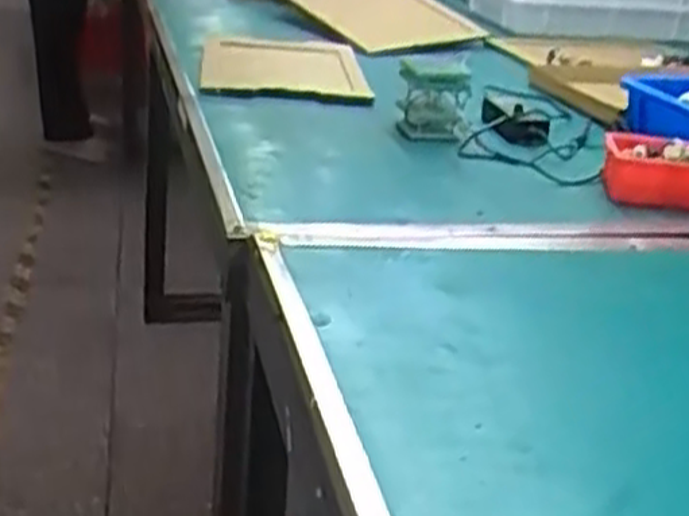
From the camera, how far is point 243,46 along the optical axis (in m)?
1.73

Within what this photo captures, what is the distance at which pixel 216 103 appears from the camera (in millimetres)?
1405

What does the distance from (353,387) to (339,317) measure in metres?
0.12

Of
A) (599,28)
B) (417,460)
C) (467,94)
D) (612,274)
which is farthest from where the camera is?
(599,28)

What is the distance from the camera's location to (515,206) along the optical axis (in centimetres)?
125.5

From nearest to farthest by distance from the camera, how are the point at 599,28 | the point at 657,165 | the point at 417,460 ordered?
the point at 417,460 → the point at 657,165 → the point at 599,28

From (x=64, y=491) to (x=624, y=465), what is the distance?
1077 millimetres

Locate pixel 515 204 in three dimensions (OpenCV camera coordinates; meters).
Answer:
(0.216, -0.068, 1.256)

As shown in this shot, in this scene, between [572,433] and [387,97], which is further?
[387,97]

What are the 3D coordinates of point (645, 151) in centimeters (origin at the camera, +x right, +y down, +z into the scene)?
(35.1, -12.4, 116.5)

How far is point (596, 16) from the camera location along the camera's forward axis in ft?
7.66

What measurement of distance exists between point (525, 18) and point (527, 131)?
3.194 feet

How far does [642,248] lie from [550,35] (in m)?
1.38

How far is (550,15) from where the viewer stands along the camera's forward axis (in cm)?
229.8

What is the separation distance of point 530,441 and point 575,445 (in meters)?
0.03

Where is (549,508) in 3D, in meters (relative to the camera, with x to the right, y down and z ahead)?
(0.119, 0.145, 0.581)

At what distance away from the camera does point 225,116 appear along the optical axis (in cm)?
134.2

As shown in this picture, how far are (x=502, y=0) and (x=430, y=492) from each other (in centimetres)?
184.7

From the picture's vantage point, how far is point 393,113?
1.49 m

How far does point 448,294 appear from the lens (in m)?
0.86

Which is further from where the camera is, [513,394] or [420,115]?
[420,115]

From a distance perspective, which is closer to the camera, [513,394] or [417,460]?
[417,460]

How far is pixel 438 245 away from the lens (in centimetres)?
96.9
